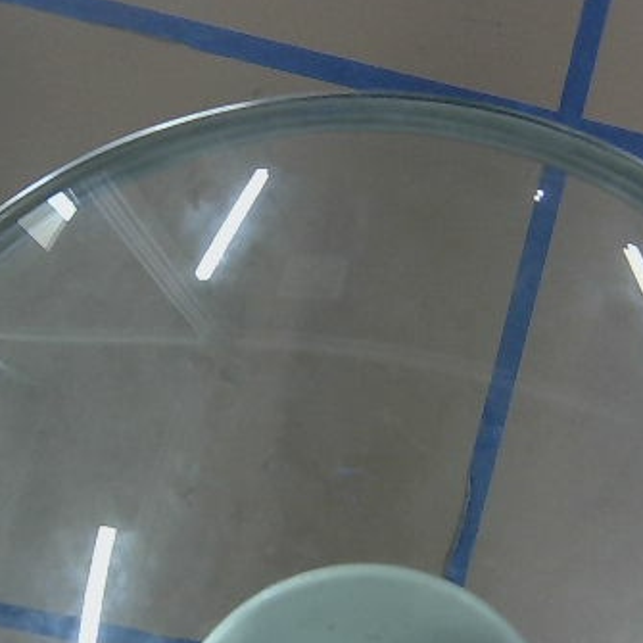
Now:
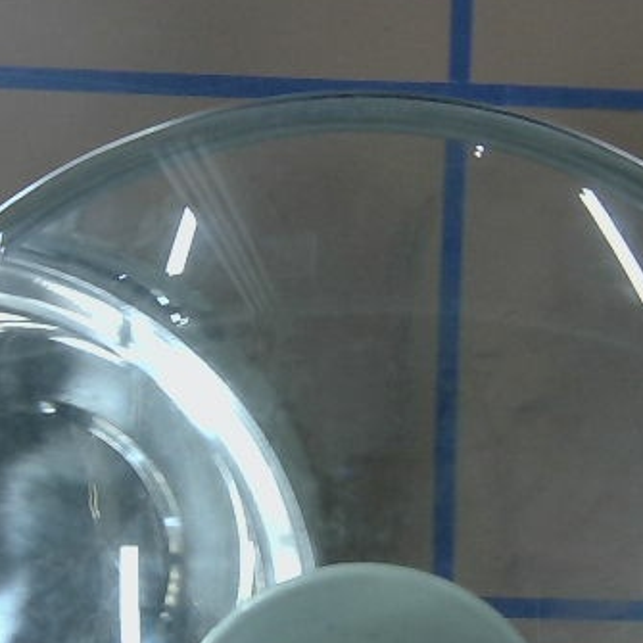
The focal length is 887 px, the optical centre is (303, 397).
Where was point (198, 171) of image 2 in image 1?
out of view
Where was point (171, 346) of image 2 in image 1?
out of view
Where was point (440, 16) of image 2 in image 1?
out of view
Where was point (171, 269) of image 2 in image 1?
out of view
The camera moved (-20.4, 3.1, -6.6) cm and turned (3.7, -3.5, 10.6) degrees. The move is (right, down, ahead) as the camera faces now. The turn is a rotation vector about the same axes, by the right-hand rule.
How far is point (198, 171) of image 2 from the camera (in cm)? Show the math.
Match in image 1: out of view, so can't triangulate
Depth ≈ 20.8 cm
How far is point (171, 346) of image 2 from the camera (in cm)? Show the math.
Match in image 1: out of view, so can't triangulate
Depth ≈ 24.6 cm
